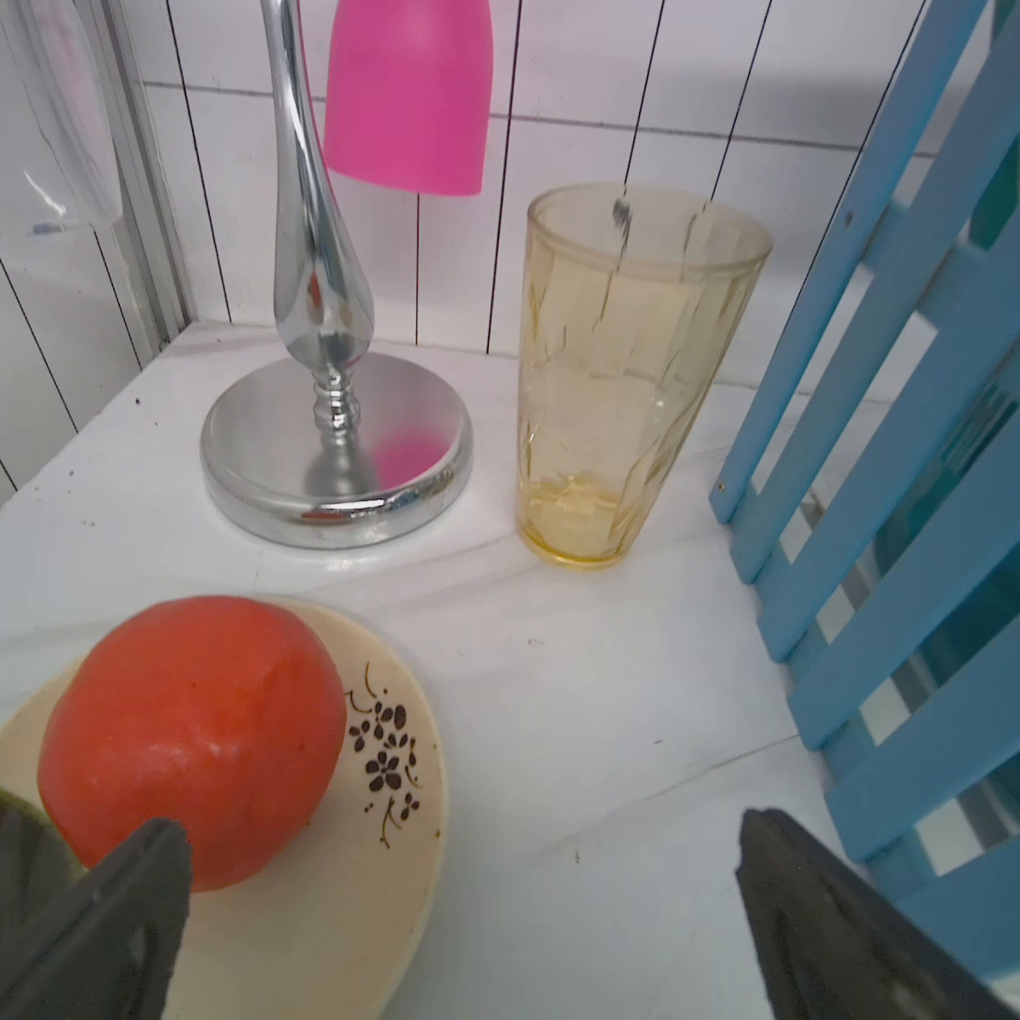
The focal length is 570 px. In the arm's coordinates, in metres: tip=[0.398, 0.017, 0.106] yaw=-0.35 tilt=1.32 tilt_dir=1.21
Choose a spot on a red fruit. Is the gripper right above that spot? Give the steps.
Red fruit: at (197, 720)
Spot straight below the gripper: (417, 982)
Gap right in the image ≈ -0.056 m
Gap up in the image ≈ 0.035 m
Image right, in the arm's axes = (cos(yaw), sin(yaw)) = (cos(-0.35), sin(-0.35)) = (0.939, -0.343)
Image up, in the arm's axes = (-sin(yaw), cos(yaw)) = (0.343, 0.939)
Move = gap right × image right + gap up × image up = -0.056 × (0.939, -0.343) + 0.035 × (0.343, 0.939) = (-0.041, 0.052) m
Target = tip + move = (0.398, 0.017) + (-0.041, 0.052) = (0.357, 0.069) m
Length of the move = √((-0.041)² + 0.052²) = 0.066 m
Lined up (within 0.02 m)? 0.066 ≥ 0.02, so no
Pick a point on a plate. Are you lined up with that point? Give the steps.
Plate: at (299, 943)
Spot straight below the gripper: (417, 982)
Gap right in the image ≈ -0.033 m
Gap up in the image ≈ 0.006 m
Image right, in the arm's axes = (cos(yaw), sin(yaw)) = (cos(-0.35), sin(-0.35)) = (0.939, -0.343)
Image up, in the arm's axes = (-sin(yaw), cos(yaw)) = (0.343, 0.939)
Move = gap right × image right + gap up × image up = -0.033 × (0.939, -0.343) + 0.006 × (0.343, 0.939) = (-0.029, 0.017) m
Target = tip + move = (0.398, 0.017) + (-0.029, 0.017) = (0.369, 0.034) m
Length of the move = √((-0.029)² + 0.017²) = 0.034 m
Lined up (within 0.02 m)? 0.034 ≥ 0.02, so no
